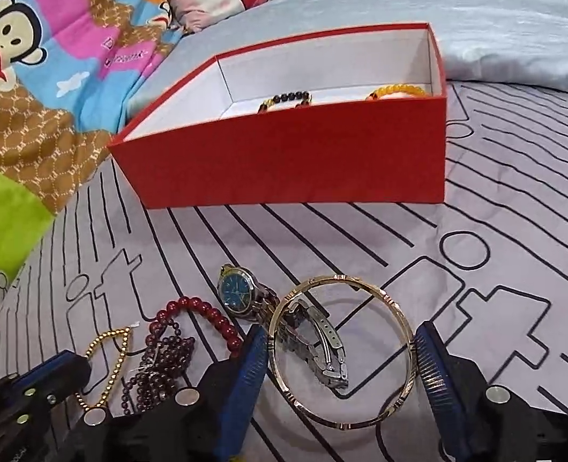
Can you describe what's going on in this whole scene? A black gripper holds a gold-coloured ring-shaped bangle above a grey sheet patterned with black lines. A wristwatch and some beaded jewellery lie on the sheet, and an open red box with a white interior sits behind them with a few beaded pieces inside. Colourful fabric with a cartoon monkey face is visible in the upper left.
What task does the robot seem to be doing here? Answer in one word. Sorting
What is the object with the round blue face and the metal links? It is a wristwatch with a metal band.
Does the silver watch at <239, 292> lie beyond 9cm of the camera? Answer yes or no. yes
